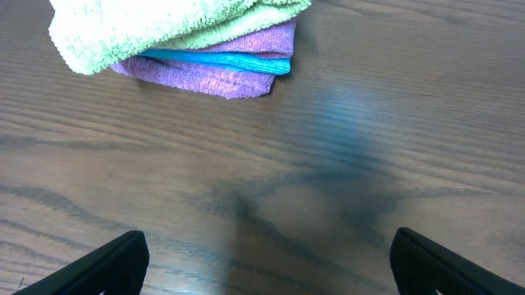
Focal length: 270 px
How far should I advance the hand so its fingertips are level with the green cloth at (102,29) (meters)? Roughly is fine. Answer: About 0.11 meters.
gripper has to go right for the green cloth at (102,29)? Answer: No.
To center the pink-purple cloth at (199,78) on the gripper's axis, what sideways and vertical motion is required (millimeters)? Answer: Left 57 millimeters; up 24 millimeters.
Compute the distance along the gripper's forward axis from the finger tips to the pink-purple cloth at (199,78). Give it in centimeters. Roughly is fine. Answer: About 17 centimeters.
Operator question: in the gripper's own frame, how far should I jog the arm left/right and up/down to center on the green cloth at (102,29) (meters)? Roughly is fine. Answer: Left 0.10 meters; up 0.07 meters.
